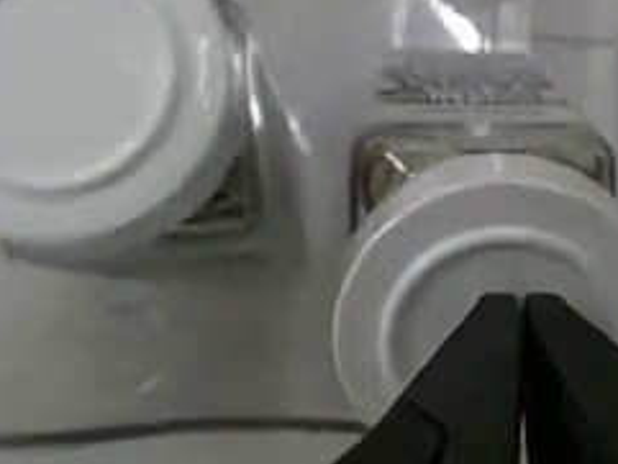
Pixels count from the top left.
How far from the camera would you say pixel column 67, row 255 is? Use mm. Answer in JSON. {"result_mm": 115}
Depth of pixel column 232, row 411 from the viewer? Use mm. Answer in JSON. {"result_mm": 220}
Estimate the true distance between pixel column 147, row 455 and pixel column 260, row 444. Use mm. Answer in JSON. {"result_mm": 28}
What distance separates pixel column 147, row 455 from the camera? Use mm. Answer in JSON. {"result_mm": 221}
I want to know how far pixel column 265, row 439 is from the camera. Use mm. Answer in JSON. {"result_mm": 218}
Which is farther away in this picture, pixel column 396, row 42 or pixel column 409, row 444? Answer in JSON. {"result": "pixel column 396, row 42"}
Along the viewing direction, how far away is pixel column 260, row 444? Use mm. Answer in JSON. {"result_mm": 218}
